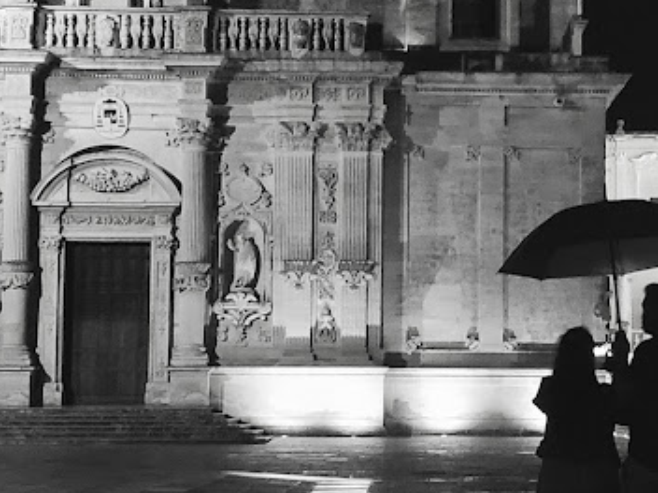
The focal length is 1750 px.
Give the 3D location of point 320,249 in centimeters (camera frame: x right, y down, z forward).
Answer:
(-18, 6, 3861)

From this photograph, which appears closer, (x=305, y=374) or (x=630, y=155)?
(x=305, y=374)

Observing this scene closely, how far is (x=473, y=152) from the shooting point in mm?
40415

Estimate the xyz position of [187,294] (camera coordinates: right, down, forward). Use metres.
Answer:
(-3.07, 1.03, 38.24)

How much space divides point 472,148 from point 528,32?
3.74m

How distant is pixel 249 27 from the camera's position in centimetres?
3881

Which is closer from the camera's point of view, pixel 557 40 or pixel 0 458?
pixel 0 458

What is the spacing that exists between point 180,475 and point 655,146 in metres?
49.0

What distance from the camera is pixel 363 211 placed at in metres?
38.7

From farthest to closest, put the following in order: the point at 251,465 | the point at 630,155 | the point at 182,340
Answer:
the point at 630,155 → the point at 182,340 → the point at 251,465

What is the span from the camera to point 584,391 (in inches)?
373

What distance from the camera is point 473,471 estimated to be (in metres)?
25.7

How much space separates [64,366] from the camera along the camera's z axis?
126 feet

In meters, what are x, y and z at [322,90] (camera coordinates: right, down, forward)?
(-0.15, -3.47, 38.78)

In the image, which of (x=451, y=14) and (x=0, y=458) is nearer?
(x=0, y=458)

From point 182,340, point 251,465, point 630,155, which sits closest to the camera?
point 251,465

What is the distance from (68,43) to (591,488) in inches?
1199

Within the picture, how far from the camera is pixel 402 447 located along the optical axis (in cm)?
3398

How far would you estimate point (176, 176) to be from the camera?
127ft

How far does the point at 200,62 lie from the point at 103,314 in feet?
19.7

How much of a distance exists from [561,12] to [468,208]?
5.53 metres

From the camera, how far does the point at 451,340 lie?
1575 inches

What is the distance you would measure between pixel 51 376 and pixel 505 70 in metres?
12.6
